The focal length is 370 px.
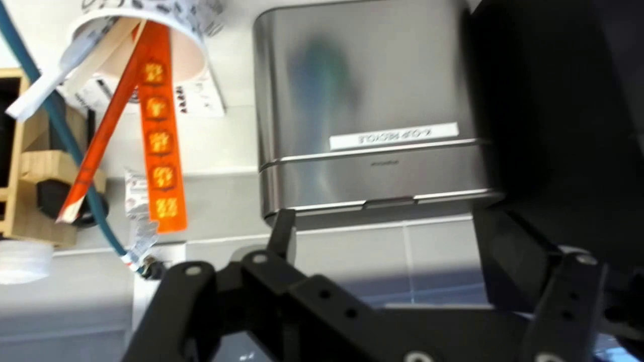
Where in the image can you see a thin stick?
[108,128]

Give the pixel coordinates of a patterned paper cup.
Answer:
[171, 7]

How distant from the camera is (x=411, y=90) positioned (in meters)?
0.35

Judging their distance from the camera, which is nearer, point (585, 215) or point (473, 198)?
point (585, 215)

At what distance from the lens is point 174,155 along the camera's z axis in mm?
281

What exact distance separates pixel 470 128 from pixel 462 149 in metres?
0.02

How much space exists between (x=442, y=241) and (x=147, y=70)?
1.481 feet

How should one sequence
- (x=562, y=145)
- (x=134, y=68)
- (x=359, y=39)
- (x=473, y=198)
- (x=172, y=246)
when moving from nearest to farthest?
(x=134, y=68) < (x=562, y=145) < (x=473, y=198) < (x=359, y=39) < (x=172, y=246)

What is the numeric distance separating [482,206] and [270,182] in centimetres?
22.7

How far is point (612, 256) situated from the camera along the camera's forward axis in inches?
10.21

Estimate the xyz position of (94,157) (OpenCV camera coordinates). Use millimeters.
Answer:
(-172, -19, 277)

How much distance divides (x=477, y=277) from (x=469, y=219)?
0.282ft

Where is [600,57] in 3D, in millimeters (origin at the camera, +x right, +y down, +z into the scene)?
(197, -89, 264)

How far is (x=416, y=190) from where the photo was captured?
0.33 metres

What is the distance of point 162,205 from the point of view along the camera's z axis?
10.93 inches

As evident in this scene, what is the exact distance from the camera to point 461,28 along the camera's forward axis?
14.56 inches

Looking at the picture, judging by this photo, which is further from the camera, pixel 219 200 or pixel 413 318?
pixel 219 200

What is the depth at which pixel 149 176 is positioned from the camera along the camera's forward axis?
27.5 centimetres

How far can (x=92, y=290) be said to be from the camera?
1.633ft

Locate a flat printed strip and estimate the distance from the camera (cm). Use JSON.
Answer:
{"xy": [161, 140], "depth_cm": 27.7}
